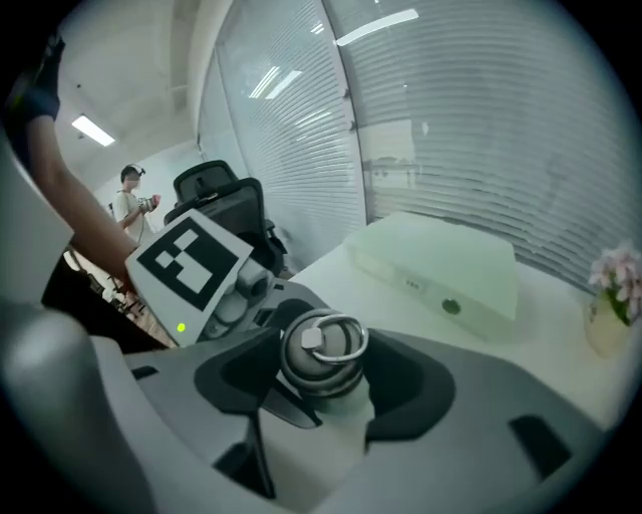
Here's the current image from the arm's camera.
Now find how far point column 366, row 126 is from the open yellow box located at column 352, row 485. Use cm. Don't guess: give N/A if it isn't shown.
N/A

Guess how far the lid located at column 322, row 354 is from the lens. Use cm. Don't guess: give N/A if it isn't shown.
The lid located at column 322, row 354 sits about 7.7 cm away.

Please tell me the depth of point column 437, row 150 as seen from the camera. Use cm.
Around 26.7 cm.

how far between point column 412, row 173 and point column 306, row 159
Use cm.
Estimated: 45.7 cm.

